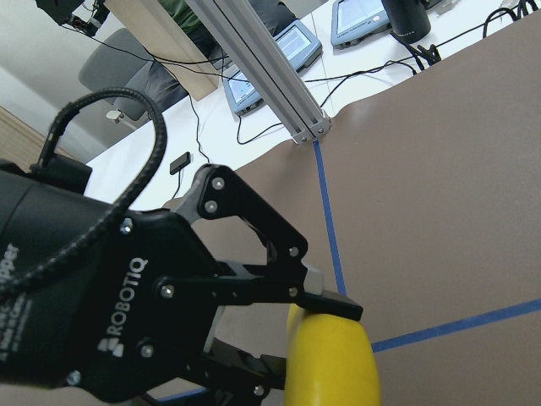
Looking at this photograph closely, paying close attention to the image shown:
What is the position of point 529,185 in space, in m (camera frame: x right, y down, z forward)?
(0.279, -0.017, 0.418)

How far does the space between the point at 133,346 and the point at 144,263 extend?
0.03m

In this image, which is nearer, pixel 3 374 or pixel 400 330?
pixel 3 374

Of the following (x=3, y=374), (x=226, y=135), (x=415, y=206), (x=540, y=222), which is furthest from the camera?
(x=226, y=135)

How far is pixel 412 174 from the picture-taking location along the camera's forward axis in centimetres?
51.5

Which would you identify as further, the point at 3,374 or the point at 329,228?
the point at 329,228

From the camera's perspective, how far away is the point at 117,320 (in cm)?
15.5

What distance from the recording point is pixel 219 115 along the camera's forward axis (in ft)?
3.88

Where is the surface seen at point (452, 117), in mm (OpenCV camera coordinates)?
(248, -115, 532)

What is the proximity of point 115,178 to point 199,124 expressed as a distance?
0.40m

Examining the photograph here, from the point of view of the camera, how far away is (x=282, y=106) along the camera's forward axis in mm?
626

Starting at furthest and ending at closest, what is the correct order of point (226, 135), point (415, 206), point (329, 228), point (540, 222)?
point (226, 135), point (329, 228), point (415, 206), point (540, 222)

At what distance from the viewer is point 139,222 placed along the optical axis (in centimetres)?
15.5

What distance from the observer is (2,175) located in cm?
14.7

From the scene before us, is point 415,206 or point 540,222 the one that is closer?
point 540,222

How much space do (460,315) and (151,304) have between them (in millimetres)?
336

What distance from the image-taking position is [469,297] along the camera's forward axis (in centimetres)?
39.1

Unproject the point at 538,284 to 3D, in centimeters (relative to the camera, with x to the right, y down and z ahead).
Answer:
(24.9, 7.7, 36.2)

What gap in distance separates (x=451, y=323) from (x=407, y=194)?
0.569ft

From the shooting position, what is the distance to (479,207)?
43.7 cm

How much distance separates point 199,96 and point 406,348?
44.11 inches

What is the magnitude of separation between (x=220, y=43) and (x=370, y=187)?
0.955ft

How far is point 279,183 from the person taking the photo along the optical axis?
664 millimetres
